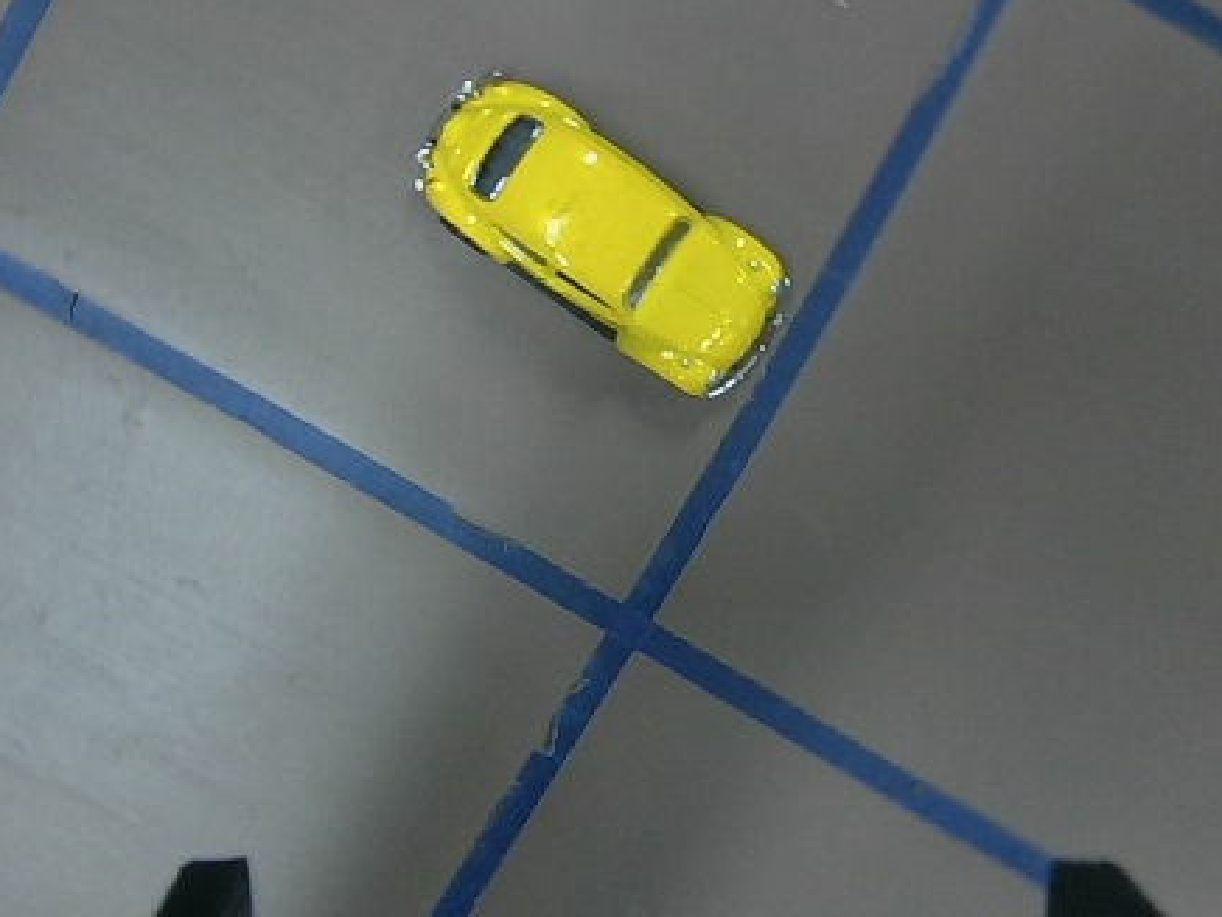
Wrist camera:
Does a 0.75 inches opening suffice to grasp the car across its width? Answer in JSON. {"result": false}
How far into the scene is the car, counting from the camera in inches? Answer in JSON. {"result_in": 13.8}
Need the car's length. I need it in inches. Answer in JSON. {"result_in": 4.6}
